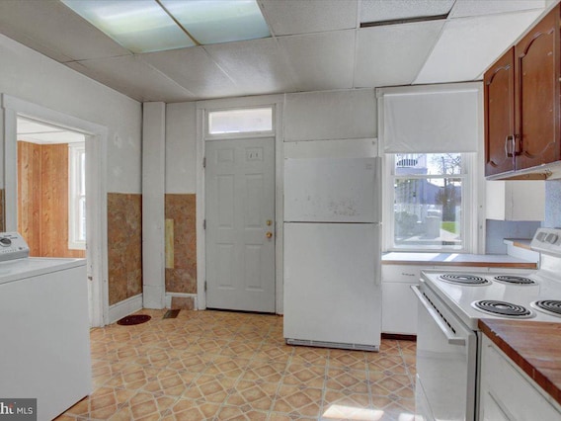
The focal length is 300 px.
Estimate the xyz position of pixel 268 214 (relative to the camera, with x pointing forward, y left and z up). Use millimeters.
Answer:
(3702, 147, -54)

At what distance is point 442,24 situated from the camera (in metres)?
2.22

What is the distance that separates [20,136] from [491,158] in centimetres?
577

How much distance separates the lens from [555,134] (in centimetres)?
131

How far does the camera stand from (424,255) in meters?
3.16

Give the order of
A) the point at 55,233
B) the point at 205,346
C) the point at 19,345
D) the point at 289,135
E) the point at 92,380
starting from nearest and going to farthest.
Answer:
the point at 19,345
the point at 92,380
the point at 205,346
the point at 289,135
the point at 55,233

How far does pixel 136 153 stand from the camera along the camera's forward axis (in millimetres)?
3869

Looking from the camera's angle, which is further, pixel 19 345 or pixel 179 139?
pixel 179 139

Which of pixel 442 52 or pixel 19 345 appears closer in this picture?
pixel 19 345

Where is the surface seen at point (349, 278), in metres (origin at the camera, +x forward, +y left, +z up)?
(2.72, -0.62, -0.61)

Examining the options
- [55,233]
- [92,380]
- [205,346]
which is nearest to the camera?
[92,380]

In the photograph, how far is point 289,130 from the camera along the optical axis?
3628 mm

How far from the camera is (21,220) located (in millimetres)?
4703

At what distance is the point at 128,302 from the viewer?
12.1 ft

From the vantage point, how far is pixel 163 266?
12.9ft

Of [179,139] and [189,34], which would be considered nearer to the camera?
[189,34]

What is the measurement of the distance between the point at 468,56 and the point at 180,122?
10.6ft

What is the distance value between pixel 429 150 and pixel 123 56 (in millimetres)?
3165

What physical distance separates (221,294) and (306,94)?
8.71 ft

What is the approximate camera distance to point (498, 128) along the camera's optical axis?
180 centimetres

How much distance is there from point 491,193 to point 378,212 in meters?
1.44

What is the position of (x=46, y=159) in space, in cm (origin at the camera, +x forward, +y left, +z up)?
(484, 367, 80)

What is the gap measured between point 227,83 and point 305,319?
101 inches
